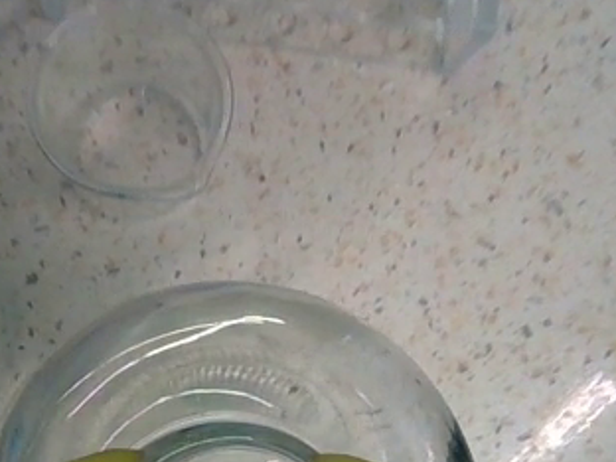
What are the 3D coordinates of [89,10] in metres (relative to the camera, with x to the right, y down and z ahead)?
(-0.070, -0.070, 0.237)

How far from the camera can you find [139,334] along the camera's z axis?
0.12 m

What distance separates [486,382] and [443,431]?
0.443ft

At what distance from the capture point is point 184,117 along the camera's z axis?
239 mm

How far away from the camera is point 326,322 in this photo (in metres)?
0.12

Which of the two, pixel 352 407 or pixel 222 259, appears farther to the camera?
pixel 222 259

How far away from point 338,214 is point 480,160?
0.05m

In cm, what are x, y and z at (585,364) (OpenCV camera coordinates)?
(8.5, 4.1, 25.0)

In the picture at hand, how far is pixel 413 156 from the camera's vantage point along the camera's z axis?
0.25 m

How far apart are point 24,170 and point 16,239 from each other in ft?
0.07

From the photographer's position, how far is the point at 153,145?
0.24 m

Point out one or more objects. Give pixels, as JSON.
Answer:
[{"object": "small round glass dish", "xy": [133, 107]}, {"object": "round clear glass flask", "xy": [226, 364]}]

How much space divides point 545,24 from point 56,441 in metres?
0.22

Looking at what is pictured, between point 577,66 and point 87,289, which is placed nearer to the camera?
point 87,289

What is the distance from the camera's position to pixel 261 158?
24.1cm

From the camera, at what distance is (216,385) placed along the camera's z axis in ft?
0.35

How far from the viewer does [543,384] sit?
0.810 feet
